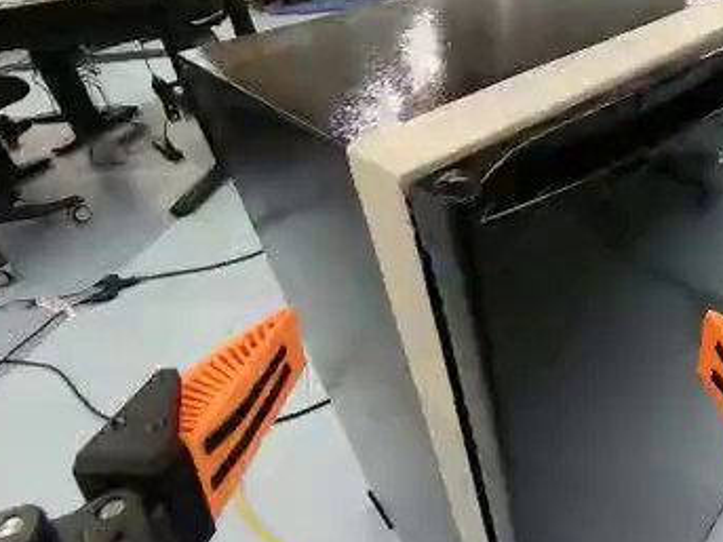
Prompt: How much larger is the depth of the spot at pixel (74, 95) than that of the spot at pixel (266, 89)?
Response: About 9.3 ft

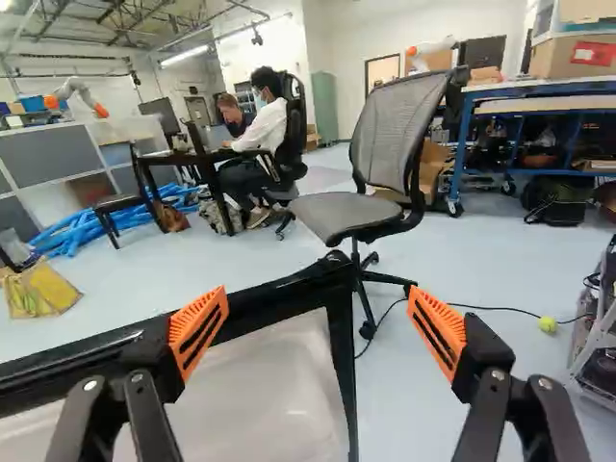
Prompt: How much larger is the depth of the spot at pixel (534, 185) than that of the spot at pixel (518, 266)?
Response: About 1.6 ft

